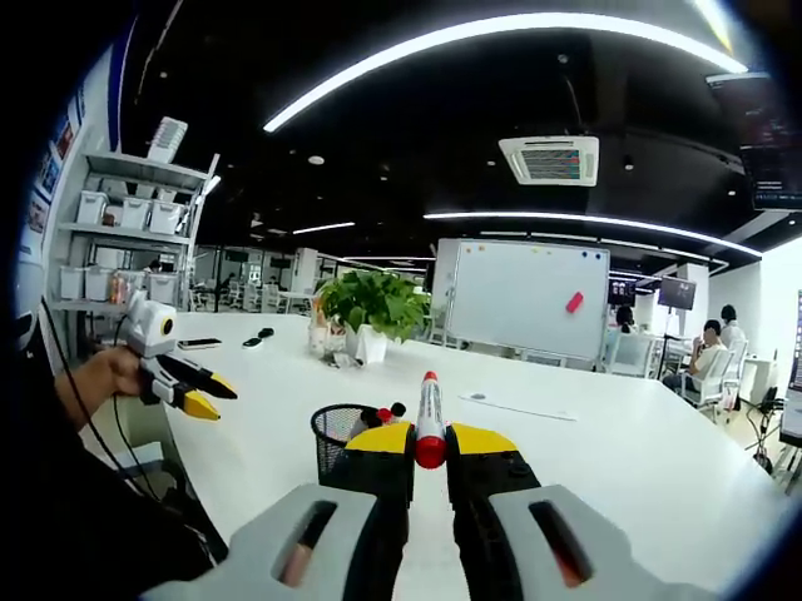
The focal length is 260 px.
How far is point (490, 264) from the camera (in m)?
1.466
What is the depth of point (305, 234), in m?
5.376
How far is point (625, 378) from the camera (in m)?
0.823
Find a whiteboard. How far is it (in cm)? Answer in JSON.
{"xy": [516, 288], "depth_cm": 138.5}
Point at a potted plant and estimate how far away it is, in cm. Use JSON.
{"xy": [377, 306], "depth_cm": 76.9}
